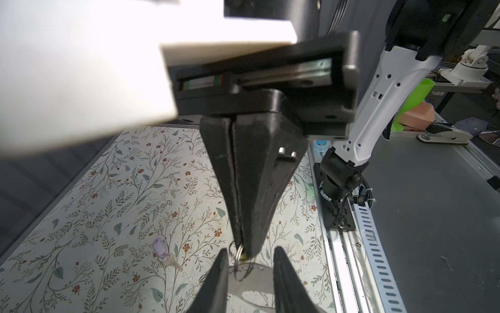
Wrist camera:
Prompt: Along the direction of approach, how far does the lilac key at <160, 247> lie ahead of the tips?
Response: 20.7 centimetres

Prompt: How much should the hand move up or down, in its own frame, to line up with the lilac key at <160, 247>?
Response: down 26.6 centimetres

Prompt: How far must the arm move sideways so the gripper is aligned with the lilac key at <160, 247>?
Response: left 20.4 centimetres

